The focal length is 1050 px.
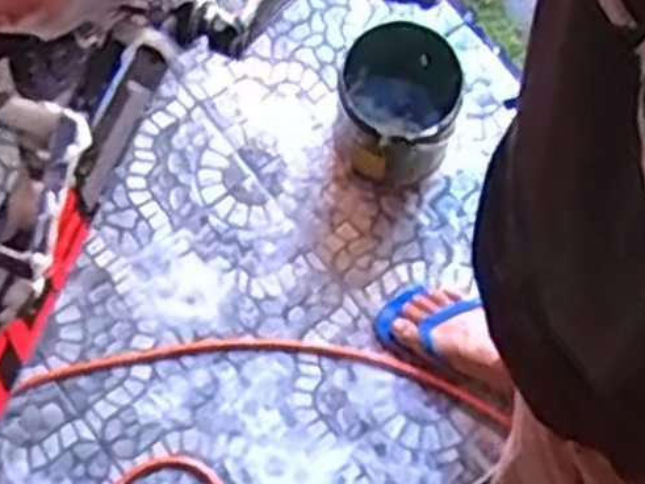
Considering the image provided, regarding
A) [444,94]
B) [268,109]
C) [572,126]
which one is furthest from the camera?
[268,109]

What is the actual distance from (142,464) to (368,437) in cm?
31.7

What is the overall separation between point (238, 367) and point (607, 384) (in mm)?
1092

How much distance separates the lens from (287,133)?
159.2cm

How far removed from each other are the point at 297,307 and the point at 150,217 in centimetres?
25.5

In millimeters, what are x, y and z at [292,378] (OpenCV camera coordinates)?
(-43, 192, 1473)

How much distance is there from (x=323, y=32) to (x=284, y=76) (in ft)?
0.308

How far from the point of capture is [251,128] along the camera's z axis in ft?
5.225

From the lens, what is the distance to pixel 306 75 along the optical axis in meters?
1.618

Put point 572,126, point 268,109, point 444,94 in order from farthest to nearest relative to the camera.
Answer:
point 268,109, point 444,94, point 572,126

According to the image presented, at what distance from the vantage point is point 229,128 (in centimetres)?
159.1

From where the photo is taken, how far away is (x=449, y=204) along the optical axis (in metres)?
1.555

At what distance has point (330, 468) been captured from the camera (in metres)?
1.441

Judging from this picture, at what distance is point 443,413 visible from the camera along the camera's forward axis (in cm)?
147.4

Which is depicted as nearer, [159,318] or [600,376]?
[600,376]

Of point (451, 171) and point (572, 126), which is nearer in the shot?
point (572, 126)

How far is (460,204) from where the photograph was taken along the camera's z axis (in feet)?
5.098

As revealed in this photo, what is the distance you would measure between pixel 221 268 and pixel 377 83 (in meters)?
0.350

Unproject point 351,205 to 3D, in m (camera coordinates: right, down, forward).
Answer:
(0.042, -0.053, 1.556)

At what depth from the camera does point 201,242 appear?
153.8 centimetres

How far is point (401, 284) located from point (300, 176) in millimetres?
222

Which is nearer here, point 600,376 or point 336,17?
point 600,376

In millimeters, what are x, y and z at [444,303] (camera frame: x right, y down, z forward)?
(172, 86, 1484)
